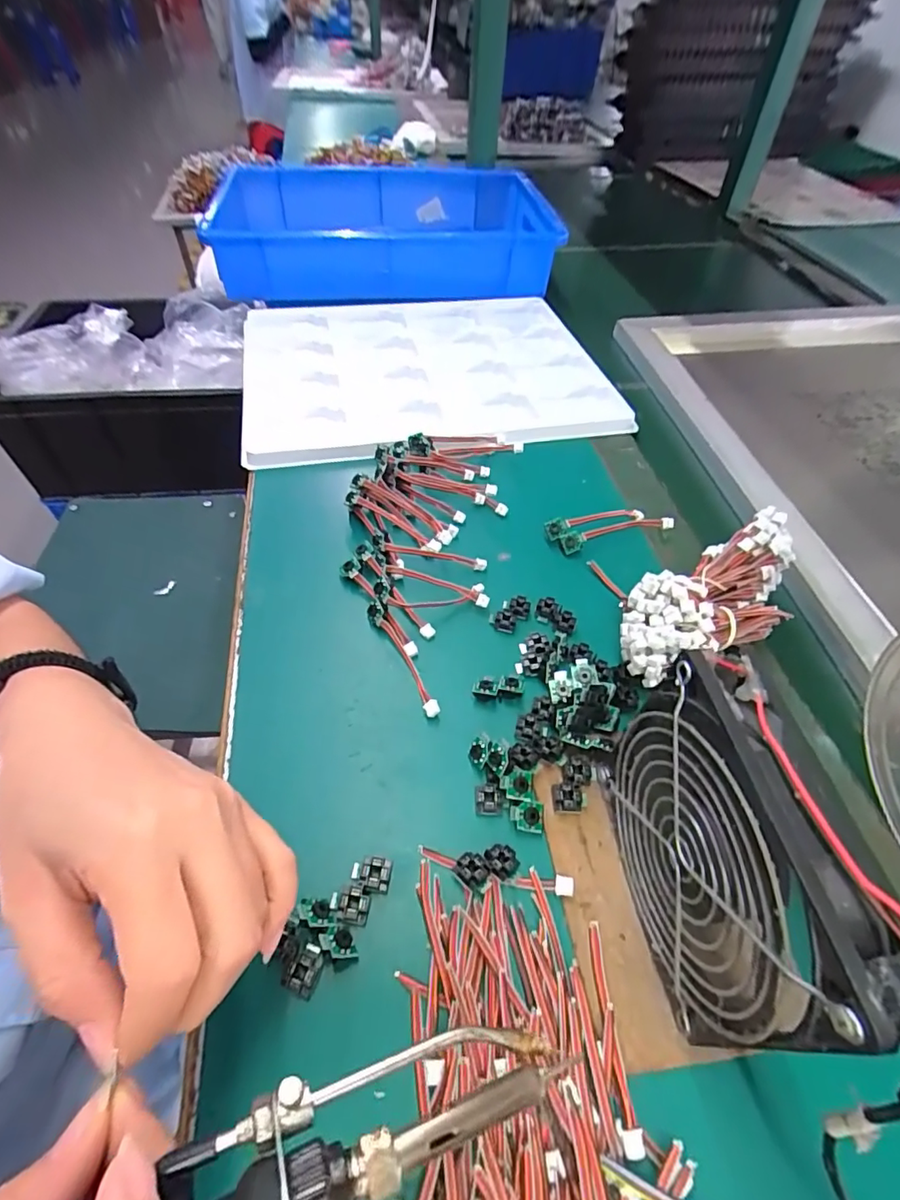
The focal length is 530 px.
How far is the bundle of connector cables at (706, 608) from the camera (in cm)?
34.2
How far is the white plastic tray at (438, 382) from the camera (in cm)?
56.3
